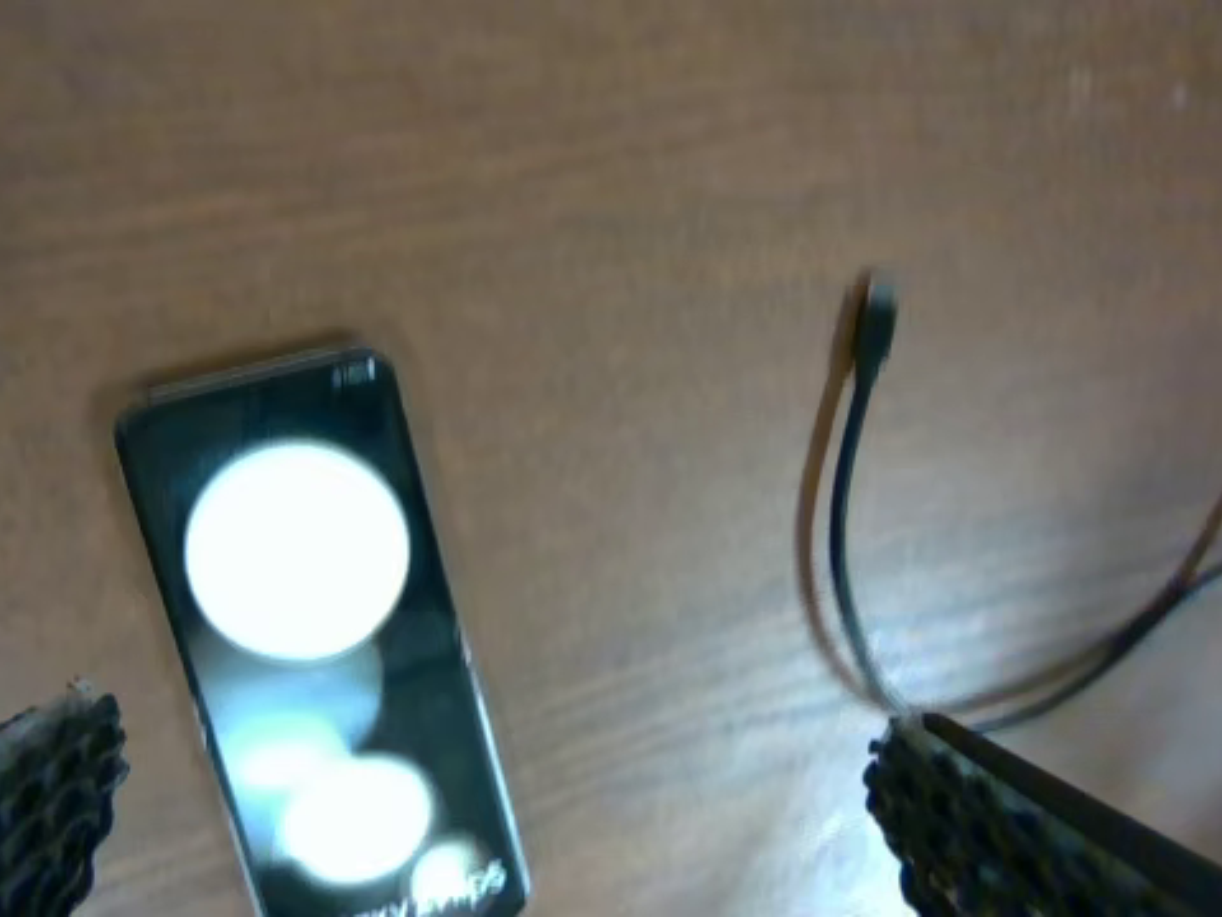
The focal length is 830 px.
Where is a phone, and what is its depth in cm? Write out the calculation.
Position in the image: (268, 459)
Endpoints: (192, 689), (457, 617)
Apparent span = √((457 - 192)² + (689 - 617)²) = 275 px
Real span ≈ 7.0 cm
Depth = focal length × real span / apparent span = 830 × 7.0 / 275 = 21.1 cm
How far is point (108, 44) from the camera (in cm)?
20.5
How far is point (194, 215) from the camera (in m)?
0.211
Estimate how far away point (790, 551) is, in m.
0.251
